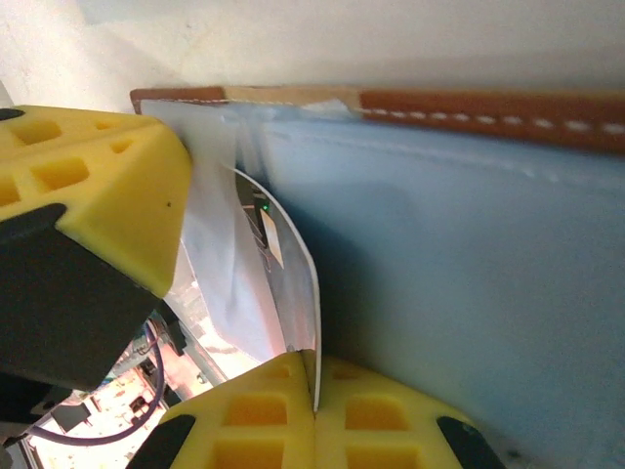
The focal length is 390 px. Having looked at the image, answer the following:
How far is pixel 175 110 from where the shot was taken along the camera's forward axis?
0.108 meters

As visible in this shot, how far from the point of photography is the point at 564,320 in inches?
1.98

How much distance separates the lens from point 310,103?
6.8 centimetres

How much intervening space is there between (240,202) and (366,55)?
0.055 m

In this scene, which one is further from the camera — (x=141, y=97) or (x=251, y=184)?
(x=141, y=97)

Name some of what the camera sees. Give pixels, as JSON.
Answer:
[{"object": "dark credit card", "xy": [298, 283]}]

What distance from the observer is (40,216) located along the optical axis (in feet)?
0.229

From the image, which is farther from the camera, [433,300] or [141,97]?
[141,97]

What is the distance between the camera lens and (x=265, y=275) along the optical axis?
4.27 inches

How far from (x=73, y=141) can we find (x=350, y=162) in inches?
2.61

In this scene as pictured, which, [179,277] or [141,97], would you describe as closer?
[141,97]

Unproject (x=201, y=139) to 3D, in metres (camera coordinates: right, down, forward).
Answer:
(-0.029, -0.025, 0.102)

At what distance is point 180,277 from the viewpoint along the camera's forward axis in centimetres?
22.7

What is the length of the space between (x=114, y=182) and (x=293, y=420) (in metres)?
0.059

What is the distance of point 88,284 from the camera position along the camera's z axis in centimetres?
8.0

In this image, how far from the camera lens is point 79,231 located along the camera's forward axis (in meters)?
0.071

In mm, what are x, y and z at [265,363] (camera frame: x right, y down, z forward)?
(-10, 28, 83)
